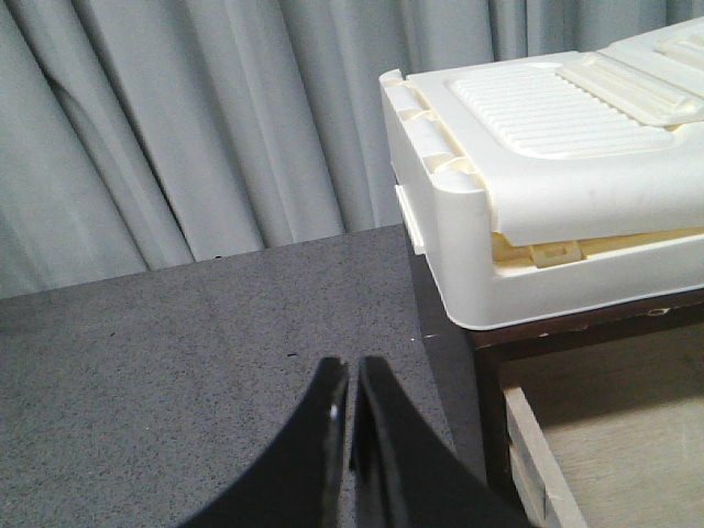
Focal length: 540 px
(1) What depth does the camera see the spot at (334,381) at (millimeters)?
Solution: 97
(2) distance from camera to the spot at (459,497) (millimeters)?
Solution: 66
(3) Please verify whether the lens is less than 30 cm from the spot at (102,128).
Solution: no
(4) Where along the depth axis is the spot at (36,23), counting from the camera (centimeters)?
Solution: 62.5
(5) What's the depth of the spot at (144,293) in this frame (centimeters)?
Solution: 75.3
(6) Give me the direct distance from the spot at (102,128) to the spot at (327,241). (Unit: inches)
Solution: 12.8
